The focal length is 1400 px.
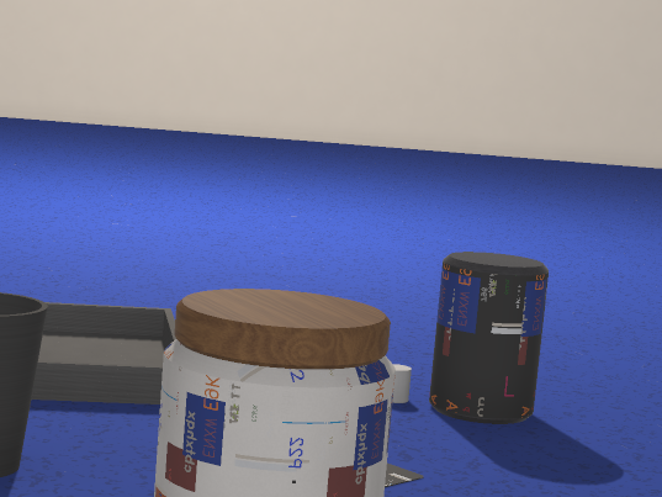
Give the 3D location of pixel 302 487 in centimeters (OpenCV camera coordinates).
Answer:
(-1.0, 8.5, 49.2)

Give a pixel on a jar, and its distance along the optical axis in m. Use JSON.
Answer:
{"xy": [269, 472], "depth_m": 0.490}

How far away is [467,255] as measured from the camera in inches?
38.81

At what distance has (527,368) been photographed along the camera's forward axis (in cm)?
96.3

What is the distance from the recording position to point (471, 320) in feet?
3.126

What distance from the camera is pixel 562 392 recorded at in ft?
3.535

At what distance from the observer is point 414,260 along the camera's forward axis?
173.6cm

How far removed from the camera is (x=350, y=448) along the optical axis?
0.500 meters

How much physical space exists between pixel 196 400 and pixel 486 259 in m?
0.505

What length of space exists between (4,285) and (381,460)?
0.877 metres

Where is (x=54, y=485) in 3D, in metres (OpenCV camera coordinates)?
(-0.149, 0.128, 0.749)

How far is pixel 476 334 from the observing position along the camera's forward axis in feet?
3.124

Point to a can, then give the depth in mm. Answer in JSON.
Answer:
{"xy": [488, 337], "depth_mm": 951}

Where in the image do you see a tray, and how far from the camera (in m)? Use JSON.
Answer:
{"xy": [102, 345], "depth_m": 1.089}

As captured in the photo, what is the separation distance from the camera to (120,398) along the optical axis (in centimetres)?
93.2
